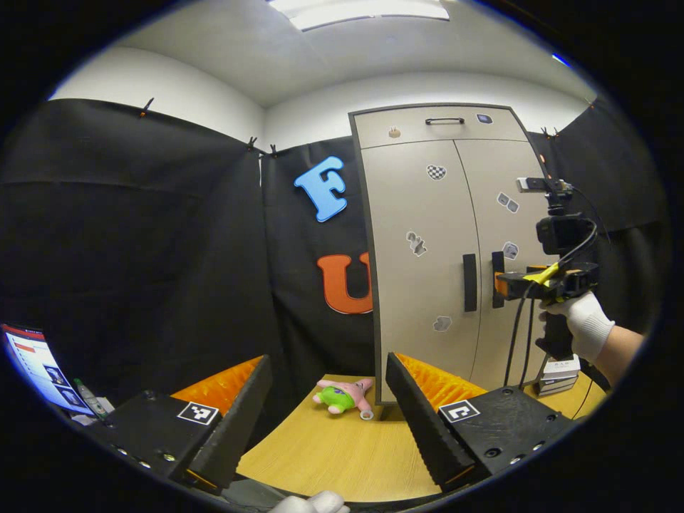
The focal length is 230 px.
1. Identify the one closer to the camera: point (335,399) or point (282,146).
point (335,399)
2. Check whether the camera can see a beige double-door shoe cabinet. Answer yes or no.
yes
3. How far is point (521,238) away from point (459,122)? No need to be exact.
around 38 centimeters
4. The handle at pixel (444,120) is how far from the camera? No need to be exact. Answer "skip" if you can't see it.
around 46 centimeters
